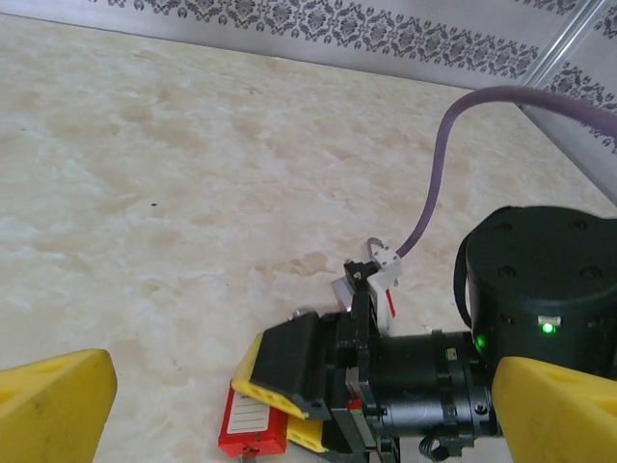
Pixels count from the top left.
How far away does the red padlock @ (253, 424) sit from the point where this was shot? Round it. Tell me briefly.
Depth: 23 centimetres.
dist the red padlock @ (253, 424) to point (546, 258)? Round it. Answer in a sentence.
The distance is about 18 centimetres.
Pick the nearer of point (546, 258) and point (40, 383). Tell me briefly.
Should be point (40, 383).
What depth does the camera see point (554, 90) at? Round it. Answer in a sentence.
That's 79 centimetres.
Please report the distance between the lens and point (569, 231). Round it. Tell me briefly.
Depth: 15 centimetres.
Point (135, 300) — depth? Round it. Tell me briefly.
30 centimetres or so.
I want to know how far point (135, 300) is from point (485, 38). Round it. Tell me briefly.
roughly 78 centimetres
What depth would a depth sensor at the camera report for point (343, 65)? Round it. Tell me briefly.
69 centimetres.
